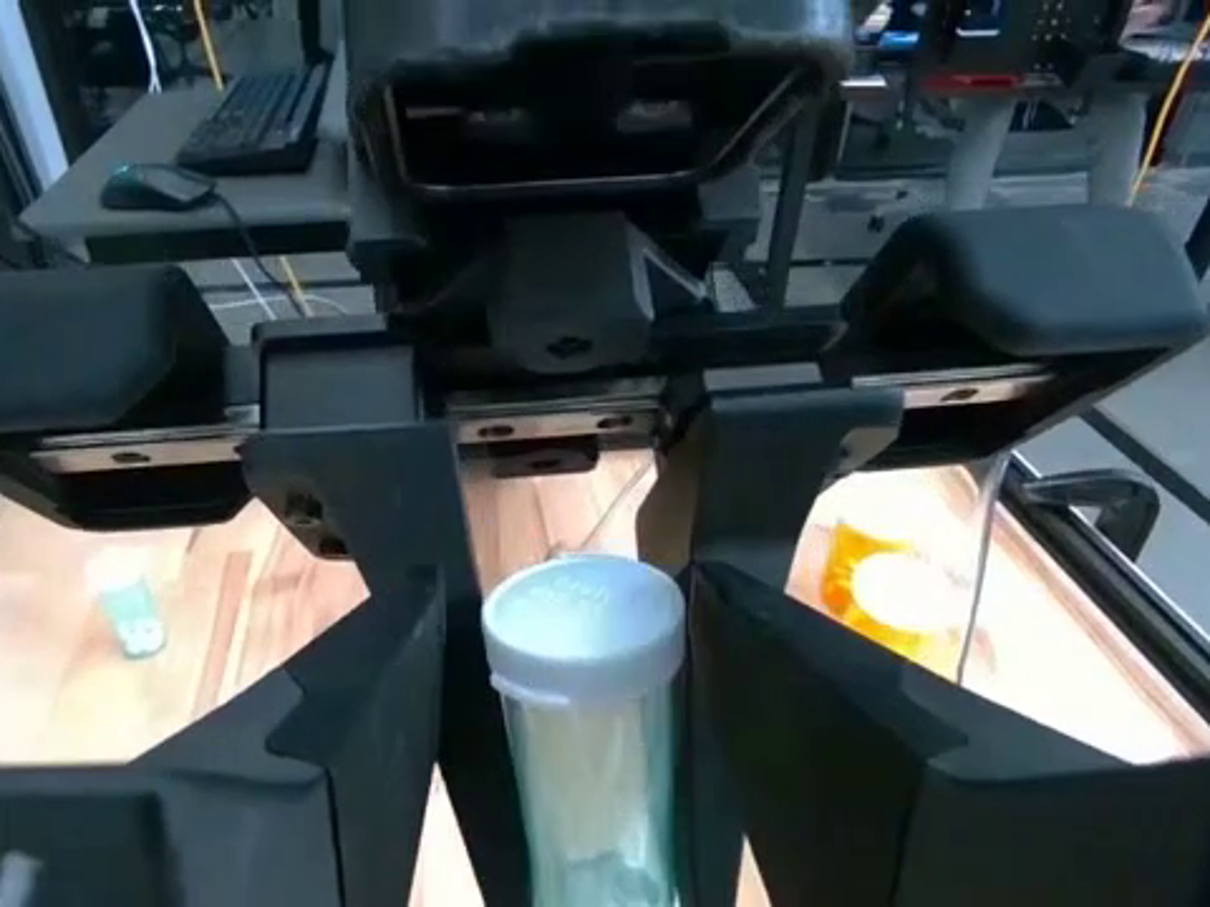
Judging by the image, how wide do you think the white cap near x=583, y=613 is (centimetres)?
Maybe 2.4 cm.
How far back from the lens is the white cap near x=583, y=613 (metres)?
The camera is 0.101 m from the white cap near x=583, y=613.
